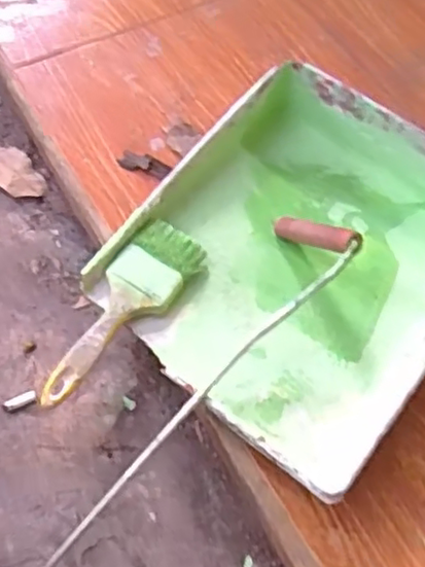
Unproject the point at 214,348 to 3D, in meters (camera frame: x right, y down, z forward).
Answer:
(0.000, 0.056, 0.616)

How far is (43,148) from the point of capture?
2.363 ft

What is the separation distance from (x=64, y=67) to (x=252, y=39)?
0.25 meters

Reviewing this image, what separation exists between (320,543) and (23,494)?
0.814 ft

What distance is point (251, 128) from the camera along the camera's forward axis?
0.77 m

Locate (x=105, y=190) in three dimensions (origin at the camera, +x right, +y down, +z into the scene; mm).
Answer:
(-115, -99, 708)

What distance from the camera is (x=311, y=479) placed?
0.56m

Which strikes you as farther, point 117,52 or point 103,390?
point 117,52

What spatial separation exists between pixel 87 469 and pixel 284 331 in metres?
0.21

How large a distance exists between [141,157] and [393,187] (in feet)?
0.90

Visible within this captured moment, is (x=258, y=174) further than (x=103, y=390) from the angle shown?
Yes

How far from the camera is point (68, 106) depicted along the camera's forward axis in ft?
2.44

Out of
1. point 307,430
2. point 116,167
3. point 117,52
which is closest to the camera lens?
point 307,430

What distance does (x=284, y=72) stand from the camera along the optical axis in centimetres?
73.0

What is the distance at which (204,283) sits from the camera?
63.7 cm

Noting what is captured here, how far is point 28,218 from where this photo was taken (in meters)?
0.71

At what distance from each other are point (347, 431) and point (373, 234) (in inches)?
9.25

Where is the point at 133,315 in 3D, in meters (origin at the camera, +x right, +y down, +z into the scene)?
(-0.070, 0.027, 0.596)

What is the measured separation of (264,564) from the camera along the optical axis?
0.61m

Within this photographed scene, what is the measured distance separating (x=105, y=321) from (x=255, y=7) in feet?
1.71

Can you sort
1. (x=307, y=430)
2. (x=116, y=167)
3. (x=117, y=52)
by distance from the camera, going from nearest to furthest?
1. (x=307, y=430)
2. (x=116, y=167)
3. (x=117, y=52)

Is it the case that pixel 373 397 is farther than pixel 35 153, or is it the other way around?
pixel 35 153

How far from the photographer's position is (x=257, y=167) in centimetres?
73.0
